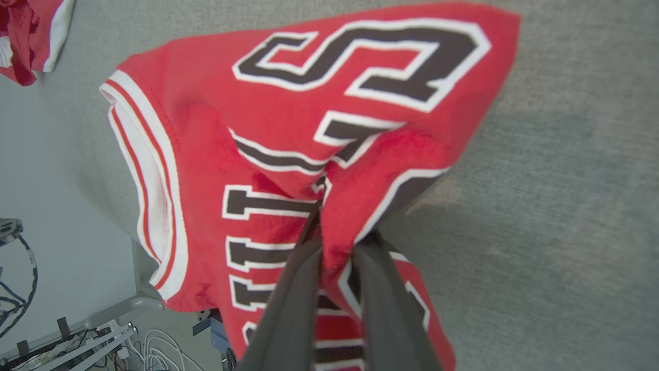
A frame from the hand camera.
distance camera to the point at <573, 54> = 3.2in
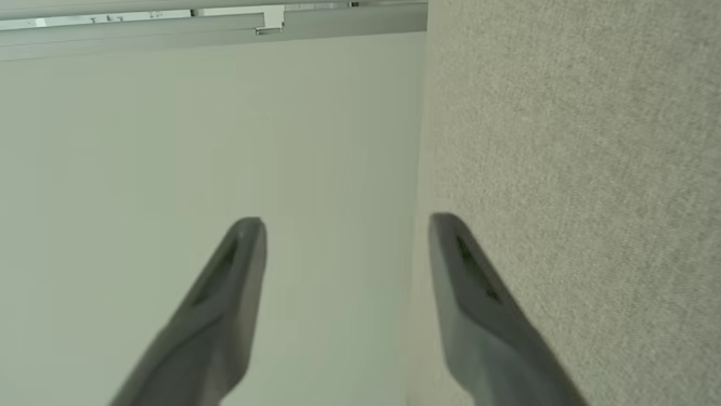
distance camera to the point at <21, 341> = 35.3in
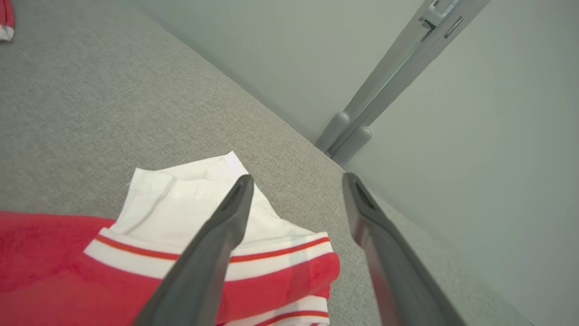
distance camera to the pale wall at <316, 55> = 19.2in
